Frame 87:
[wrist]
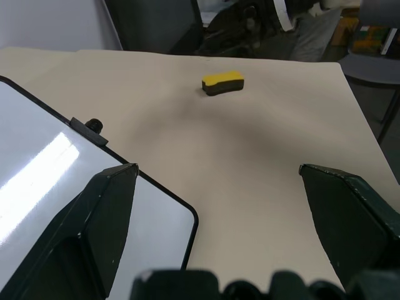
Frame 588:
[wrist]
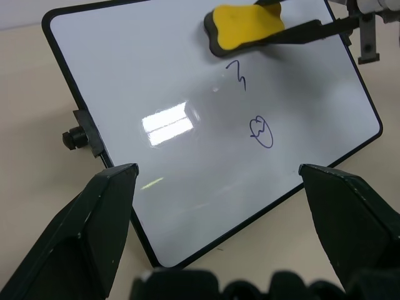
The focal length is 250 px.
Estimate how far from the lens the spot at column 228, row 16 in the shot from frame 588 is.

0.198 m.

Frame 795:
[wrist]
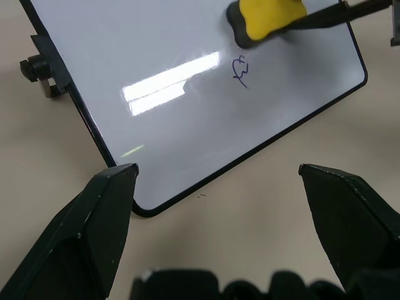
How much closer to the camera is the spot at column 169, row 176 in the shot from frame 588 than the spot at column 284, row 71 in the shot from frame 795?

0.038 m.

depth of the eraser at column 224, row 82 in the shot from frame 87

0.438 m.

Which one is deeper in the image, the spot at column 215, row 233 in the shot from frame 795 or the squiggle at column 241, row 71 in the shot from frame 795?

The squiggle at column 241, row 71 in the shot from frame 795.

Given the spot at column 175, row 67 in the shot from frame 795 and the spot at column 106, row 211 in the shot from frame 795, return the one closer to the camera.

The spot at column 106, row 211 in the shot from frame 795.

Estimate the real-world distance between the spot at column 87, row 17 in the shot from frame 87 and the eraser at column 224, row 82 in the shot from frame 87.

0.696 m.

